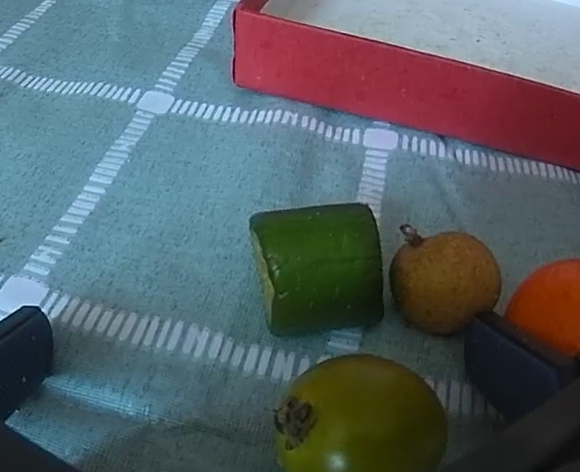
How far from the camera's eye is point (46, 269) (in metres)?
0.168

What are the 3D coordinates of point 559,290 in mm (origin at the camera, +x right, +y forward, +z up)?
(62, 135, -14)

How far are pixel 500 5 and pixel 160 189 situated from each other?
0.232 meters

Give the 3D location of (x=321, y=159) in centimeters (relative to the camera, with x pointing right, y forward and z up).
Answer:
(1.1, 21.7, 2.7)

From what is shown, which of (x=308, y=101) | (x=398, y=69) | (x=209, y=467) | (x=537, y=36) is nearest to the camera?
(x=209, y=467)

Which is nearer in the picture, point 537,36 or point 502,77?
point 502,77

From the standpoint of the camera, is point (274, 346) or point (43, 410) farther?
point (274, 346)

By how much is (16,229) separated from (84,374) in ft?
0.196

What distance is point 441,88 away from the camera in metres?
0.213

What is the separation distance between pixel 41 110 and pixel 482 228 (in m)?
0.167

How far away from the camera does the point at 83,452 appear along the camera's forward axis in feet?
0.430

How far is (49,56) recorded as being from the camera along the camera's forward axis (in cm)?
25.5

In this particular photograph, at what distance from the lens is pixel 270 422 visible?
0.142 meters

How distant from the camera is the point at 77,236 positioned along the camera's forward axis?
18.0cm

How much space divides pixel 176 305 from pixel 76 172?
6.7cm

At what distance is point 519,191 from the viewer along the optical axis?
21.2 centimetres

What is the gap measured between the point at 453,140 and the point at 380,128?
2.9cm

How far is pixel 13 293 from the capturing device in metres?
0.160

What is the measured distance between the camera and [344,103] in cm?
23.0

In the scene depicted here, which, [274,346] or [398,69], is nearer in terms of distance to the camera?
[274,346]

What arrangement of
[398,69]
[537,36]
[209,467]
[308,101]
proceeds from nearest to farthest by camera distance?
1. [209,467]
2. [398,69]
3. [308,101]
4. [537,36]

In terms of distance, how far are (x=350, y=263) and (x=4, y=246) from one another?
0.102 m

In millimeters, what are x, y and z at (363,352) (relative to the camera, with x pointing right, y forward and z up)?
(19, 159, -30)
